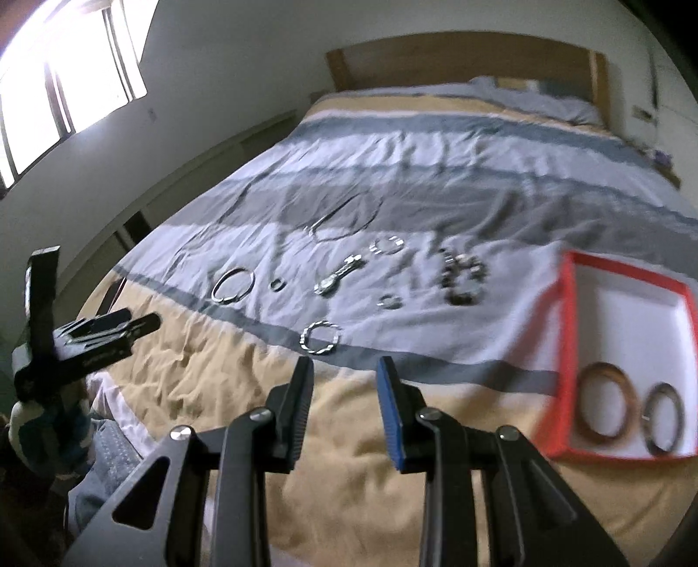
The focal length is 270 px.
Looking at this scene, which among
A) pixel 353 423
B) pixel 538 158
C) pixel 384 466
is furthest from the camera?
pixel 538 158

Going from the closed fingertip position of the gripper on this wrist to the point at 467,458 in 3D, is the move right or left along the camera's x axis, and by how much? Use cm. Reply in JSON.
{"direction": "right", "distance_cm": 3.1}

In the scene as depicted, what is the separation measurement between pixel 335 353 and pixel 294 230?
0.827ft

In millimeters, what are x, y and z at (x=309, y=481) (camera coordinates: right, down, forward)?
(-25, 132, 154)

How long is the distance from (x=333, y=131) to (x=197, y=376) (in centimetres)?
103.0

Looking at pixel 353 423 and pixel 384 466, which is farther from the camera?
pixel 353 423

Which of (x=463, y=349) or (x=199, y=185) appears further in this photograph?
(x=199, y=185)

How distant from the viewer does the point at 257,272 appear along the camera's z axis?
365 millimetres

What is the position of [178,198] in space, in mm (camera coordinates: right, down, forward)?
(-901, -516, 1184)

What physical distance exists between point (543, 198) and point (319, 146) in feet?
2.37

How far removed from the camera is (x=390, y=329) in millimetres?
243

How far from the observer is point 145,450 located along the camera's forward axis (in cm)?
19.4

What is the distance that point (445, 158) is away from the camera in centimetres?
51.1

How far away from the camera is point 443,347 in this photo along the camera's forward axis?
0.704 ft

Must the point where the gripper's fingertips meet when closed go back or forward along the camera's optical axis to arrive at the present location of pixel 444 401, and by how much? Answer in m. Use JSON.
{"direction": "forward", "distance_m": 0.051}

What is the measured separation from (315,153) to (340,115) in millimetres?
551

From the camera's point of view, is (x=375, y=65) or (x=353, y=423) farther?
(x=375, y=65)

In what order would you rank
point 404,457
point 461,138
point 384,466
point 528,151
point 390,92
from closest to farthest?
1. point 404,457
2. point 384,466
3. point 528,151
4. point 461,138
5. point 390,92

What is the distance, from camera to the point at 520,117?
2.561 feet

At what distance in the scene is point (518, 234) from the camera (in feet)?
0.95

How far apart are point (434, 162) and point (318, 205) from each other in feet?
0.88

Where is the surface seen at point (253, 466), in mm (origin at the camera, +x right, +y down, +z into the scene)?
(-23, 44, 55)

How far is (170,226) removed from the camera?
0.63m

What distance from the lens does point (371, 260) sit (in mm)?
320

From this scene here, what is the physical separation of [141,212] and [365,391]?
1.40m

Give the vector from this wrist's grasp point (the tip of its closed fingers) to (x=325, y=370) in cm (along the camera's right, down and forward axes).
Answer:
(-1.8, 3.2, 10.1)

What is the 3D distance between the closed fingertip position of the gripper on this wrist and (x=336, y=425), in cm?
8.9
